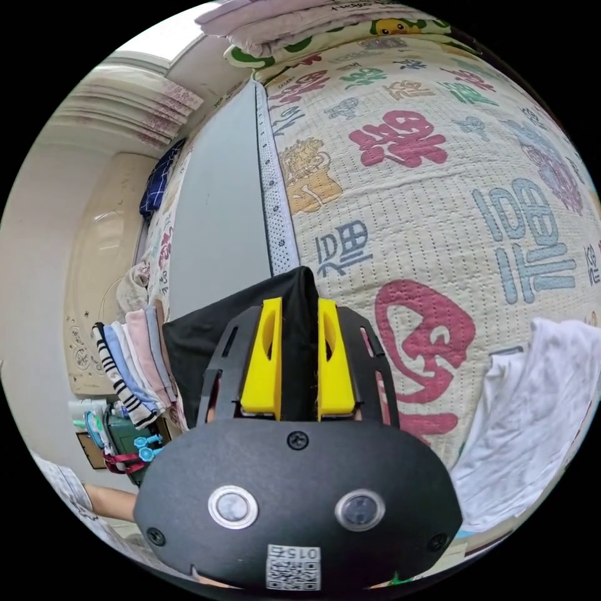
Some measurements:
1. Is the surface at (148, 334) farther from the camera than the surface at (218, 214)? Write 1 for yes and 0 for no.
1
2. what is distance of the surface at (164, 229) to the camera
Use centimeters.
84.0
3. ok so the surface at (173, 257) and the surface at (447, 216), which one is further away from the camera in this shot
surface at (173, 257)
4. What's the depth to the surface at (352, 267)? Use centimeters.
26.0
5. How far does the camera sit from the surface at (426, 337)? Use centimeters.
20.4
6. how far between the surface at (173, 257) and the surface at (352, 267)
Use centimeters.
74.4
7. Measure the straight-line distance from the surface at (148, 334) to the surface at (218, 214). Use centimeters.
70.4
